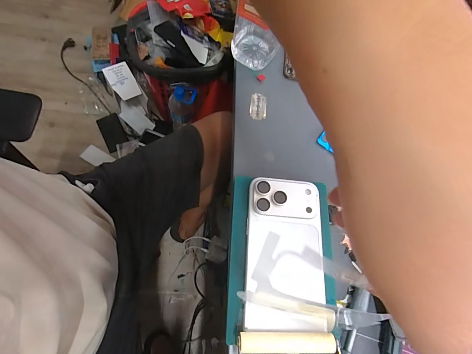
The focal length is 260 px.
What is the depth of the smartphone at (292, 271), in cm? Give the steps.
Opposite edges: (289, 180), (284, 331)
Physical size parallel to the image plane ≈ 15.2 cm
Apparent size = sqrt((289 - 284)^2 + (331 - 180)^2) = 151 px
Distance = focal length * physical size / apparent size = 260 * 15.2 / 151 = 26.2 cm
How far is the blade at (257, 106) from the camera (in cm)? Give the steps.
Opposite edges: (258, 93), (256, 120)
Physical size parallel to the image plane ≈ 3.7 cm
Apparent size = sqrt((258 - 256)^2 + (120 - 93)^2) = 27 px
Distance = focal length * physical size / apparent size = 260 * 3.7 / 27 = 35.6 cm
